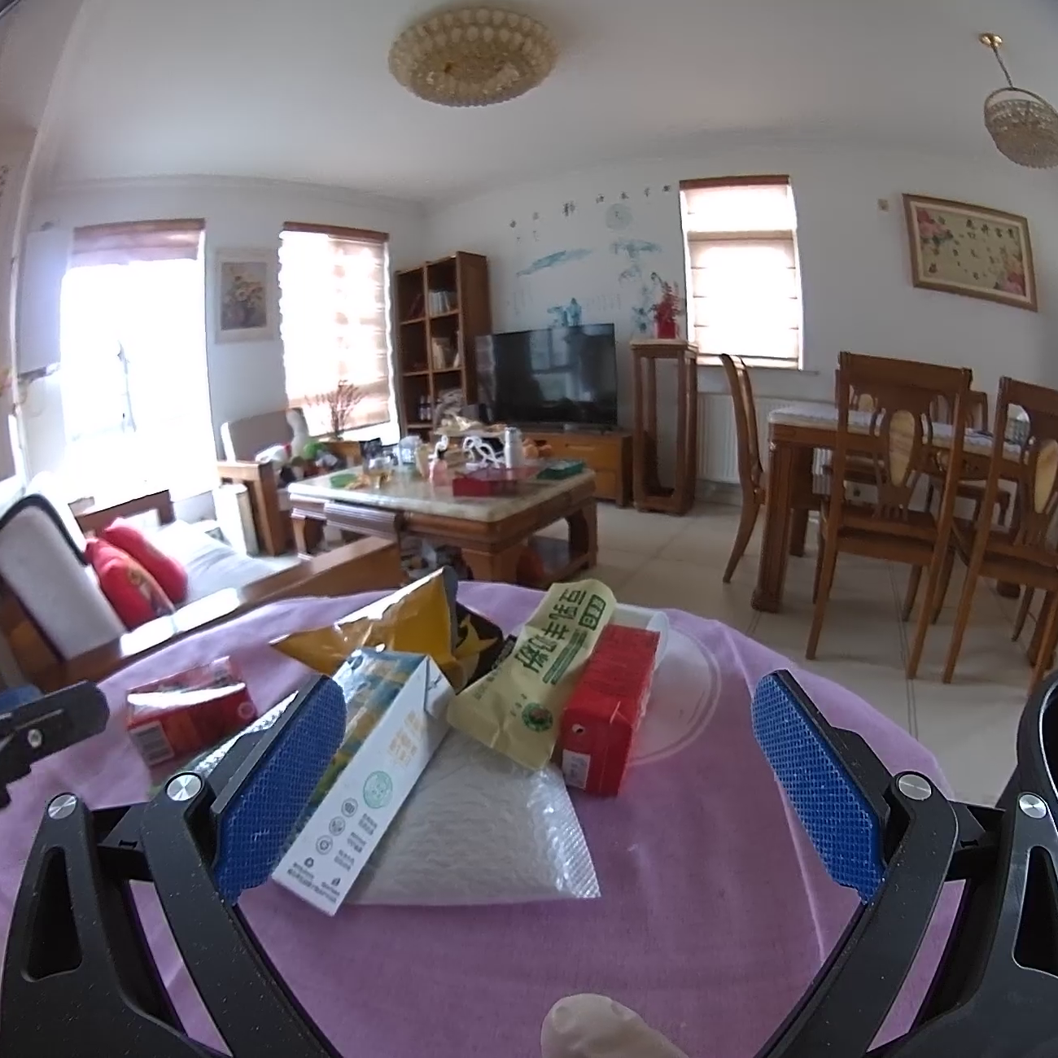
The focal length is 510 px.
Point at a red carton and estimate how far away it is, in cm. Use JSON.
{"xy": [609, 717], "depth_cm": 21.6}
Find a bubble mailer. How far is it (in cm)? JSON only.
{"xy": [483, 839], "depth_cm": 18.8}
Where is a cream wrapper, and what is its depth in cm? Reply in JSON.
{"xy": [540, 676], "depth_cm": 24.5}
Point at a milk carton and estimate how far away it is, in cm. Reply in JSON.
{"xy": [369, 782], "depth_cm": 18.6}
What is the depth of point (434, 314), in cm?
393.8
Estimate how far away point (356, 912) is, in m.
0.159
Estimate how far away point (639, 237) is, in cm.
322.3
